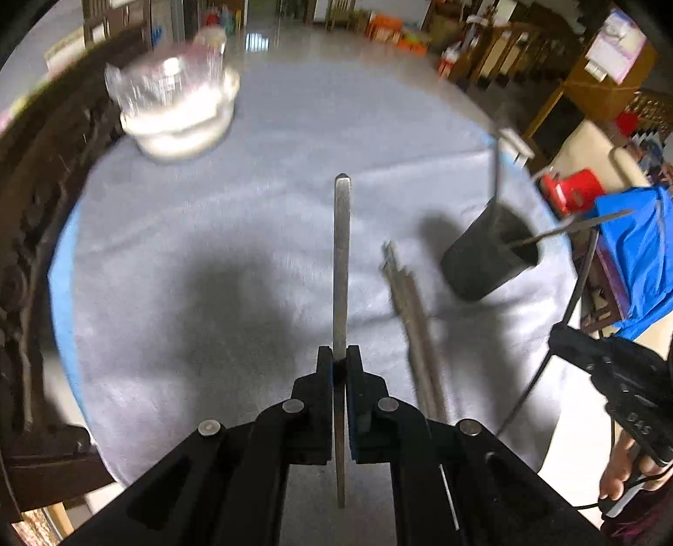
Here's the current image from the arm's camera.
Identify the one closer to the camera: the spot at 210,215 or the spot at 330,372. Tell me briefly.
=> The spot at 330,372, by the look of it.
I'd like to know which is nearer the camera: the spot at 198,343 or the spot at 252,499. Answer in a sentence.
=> The spot at 252,499 is closer.
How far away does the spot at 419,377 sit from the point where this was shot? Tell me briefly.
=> 199 mm or so.
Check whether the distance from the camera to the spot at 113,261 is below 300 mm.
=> yes
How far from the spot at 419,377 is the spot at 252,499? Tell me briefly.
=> 188 mm
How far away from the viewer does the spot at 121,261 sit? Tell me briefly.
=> About 195 mm from the camera.
